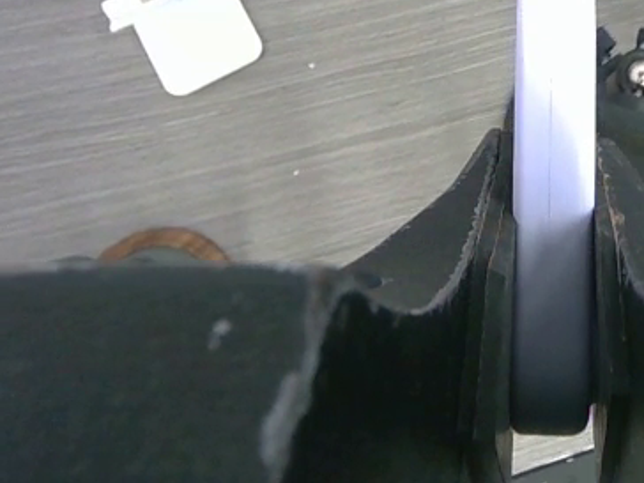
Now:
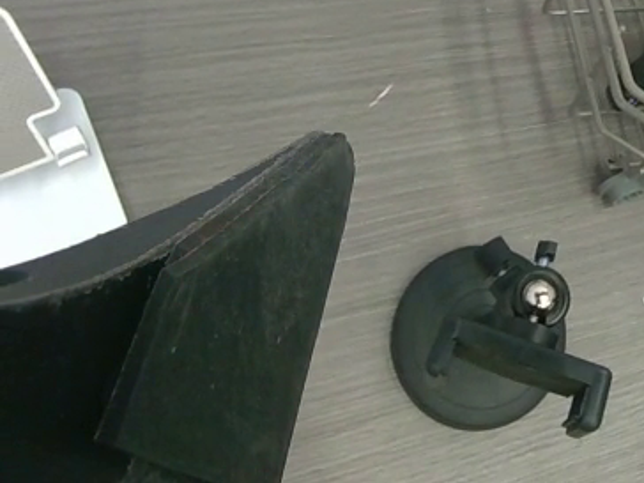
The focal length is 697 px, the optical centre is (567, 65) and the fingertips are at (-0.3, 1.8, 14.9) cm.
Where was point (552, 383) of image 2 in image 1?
out of view
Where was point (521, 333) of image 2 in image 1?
[629, 105]
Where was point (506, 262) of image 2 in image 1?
[609, 51]
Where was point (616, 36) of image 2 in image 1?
out of view
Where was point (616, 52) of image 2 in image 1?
out of view
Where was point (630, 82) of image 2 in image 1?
out of view
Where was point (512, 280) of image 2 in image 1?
[616, 64]
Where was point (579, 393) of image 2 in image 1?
out of view
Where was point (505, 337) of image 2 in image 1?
[613, 109]
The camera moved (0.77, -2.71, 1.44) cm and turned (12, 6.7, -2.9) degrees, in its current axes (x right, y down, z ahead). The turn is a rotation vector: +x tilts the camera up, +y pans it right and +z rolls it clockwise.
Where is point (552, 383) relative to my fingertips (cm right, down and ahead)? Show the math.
In image 1: out of view, so can't triangulate
Depth ≈ 28.0 cm
Right of the camera = (x - centre x) · depth / focal length = (552 - 567) · 28.0 / 697 = -0.6 cm
Down from the camera = (y - centre y) · depth / focal length = (383 - 65) · 28.0 / 697 = 12.8 cm
Offset = (right, down, depth) - fingertips = (-0.6, 12.8, 28.0) - (-0.3, 1.8, 14.9) = (-0.3, 11.0, 13.1) cm
Between the fingers? no
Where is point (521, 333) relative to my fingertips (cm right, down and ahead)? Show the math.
In image 1: (629, 105)
Lens distortion: small
Without the rotation = (629, 105) rotated by (-12, -6.7, 2.9) degrees = (542, 256)
Parallax in y = 256 - 333 = -77 px
Pixels from centre = 256 - 65 = 191 px
Depth = (focal length · move down - pixels from centre · move ahead) / parallax = (697 · (-2.71) - 191 · 1.44) / (-77) = (-1888.87 - 275.04) / (-77) = -2163.91 / (-77) = 28.1 cm
Right of the camera = (x - centre x) · depth / focal length = (521 - 567) · 28.1 / 697 = -1.9 cm
Down from the camera = (y - centre y) · depth / focal length = (333 - 65) · 28.1 / 697 = 10.8 cm
Offset = (right, down, depth) - fingertips = (-1.9, 10.8, 28.1) - (-0.3, 1.8, 14.9) = (-1.6, 9.0, 13.2) cm
Between the fingers? no
